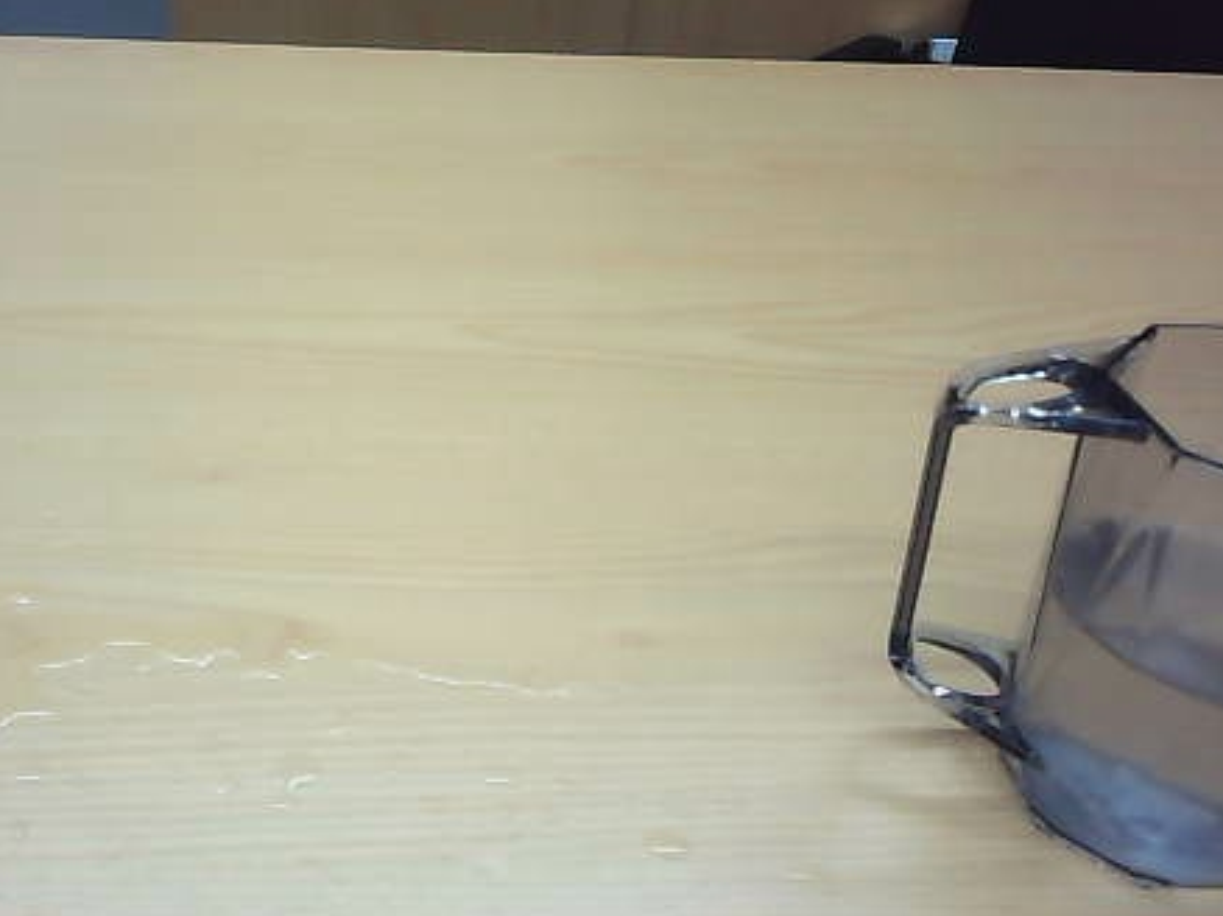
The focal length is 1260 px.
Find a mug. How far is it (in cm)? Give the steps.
Position in the image: (1149, 719)
Edges: (1100, 344), (1100, 855)
Size in pixels = 855 - 344 = 511 px
Physical size ≈ 11.2 cm
Depth = focal length × physical size / size in pixels = 1260 × 11.2 / 511 = 27.6 cm
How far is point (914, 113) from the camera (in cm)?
75.7
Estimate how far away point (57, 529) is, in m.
0.376
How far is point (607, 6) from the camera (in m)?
1.403
